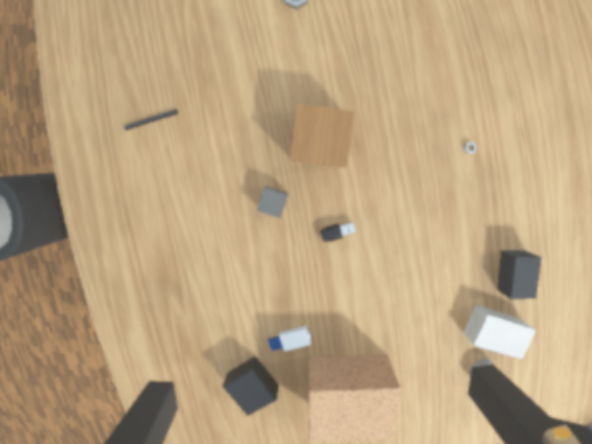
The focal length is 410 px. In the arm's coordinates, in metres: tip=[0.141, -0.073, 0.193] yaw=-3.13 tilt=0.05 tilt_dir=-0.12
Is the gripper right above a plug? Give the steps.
Plug: at (337, 231)
Going straight down, the gripper lands at: (314, 240)
Offset right in the picture ≈ 0.019 m
Offset up in the picture ≈ 0.009 m
Picture right, in the arm's axes = (cos(yaw), sin(yaw)) = (cos(-3.13), sin(-3.13)) = (-1.000, -0.012)
Picture up, in the arm's axes = (-sin(yaw), cos(yaw)) = (0.012, -1.000)
Move = offset right * picture right + offset up * picture up = 0.019 * (-1.000, -0.012) + 0.009 * (0.012, -1.000) = (-0.019, -0.009) m
Target = tip + move = (0.141, -0.073) + (-0.019, -0.009) = (0.122, -0.082) m
Length of the move = sqrt((-0.019)^2 + (-0.009)^2) = 0.021 m
Lined up (within 0.02 m)? 0.021 >= 0.02, so no
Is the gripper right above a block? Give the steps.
Block: at (272, 202)
Going straight down, the gripper lands at: (314, 240)
Offset right in the picture ≈ -0.034 m
Offset up in the picture ≈ 0.035 m
Picture right, in the arm's axes = (cos(yaw), sin(yaw)) = (cos(-3.13), sin(-3.13)) = (-1.000, -0.012)
Picture up, in the arm's axes = (-sin(yaw), cos(yaw)) = (0.012, -1.000)
Move = offset right * picture right + offset up * picture up = -0.034 * (-1.000, -0.012) + 0.035 * (0.012, -1.000) = (0.034, -0.035) m
Target = tip + move = (0.141, -0.073) + (0.034, -0.035) = (0.175, -0.108) m
Length of the move = sqrt(0.034^2 + (-0.035)^2) = 0.049 m
Lined up (within 0.02 m)? 0.049 >= 0.02, so no
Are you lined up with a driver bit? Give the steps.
Driver bit: at (150, 119)
Going straight down, the gripper lands at: (314, 240)
Offset right in the picture ≈ -0.142 m
Offset up in the picture ≈ 0.114 m
Picture right, in the arm's axes = (cos(yaw), sin(yaw)) = (cos(-3.13), sin(-3.13)) = (-1.000, -0.012)
Picture up, in the arm's axes = (-sin(yaw), cos(yaw)) = (0.012, -1.000)
Move = offset right * picture right + offset up * picture up = -0.142 * (-1.000, -0.012) + 0.114 * (0.012, -1.000) = (0.143, -0.112) m
Target = tip + move = (0.141, -0.073) + (0.143, -0.112) = (0.284, -0.185) m
Length of the move = sqrt(0.143^2 + (-0.112)^2) = 0.182 m
Lined up (within 0.02 m)? 0.182 >= 0.02, so no
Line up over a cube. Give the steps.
Cube: at (322, 136)
Going straight down, the gripper lands at: (314, 240)
Offset right in the picture ≈ 0.008 m
Offset up in the picture ≈ 0.087 m
Picture right, in the arm's axes = (cos(yaw), sin(yaw)) = (cos(-3.13), sin(-3.13)) = (-1.000, -0.012)
Picture up, in the arm's axes = (-sin(yaw), cos(yaw)) = (0.012, -1.000)
Move = offset right * picture right + offset up * picture up = 0.008 * (-1.000, -0.012) + 0.087 * (0.012, -1.000) = (-0.007, -0.087) m
Target = tip + move = (0.141, -0.073) + (-0.007, -0.087) = (0.134, -0.160) m
Length of the move = sqrt((-0.007)^2 + (-0.087)^2) = 0.087 m
Lined up before moving (within 0.02 m)? 0.087 >= 0.02, so no
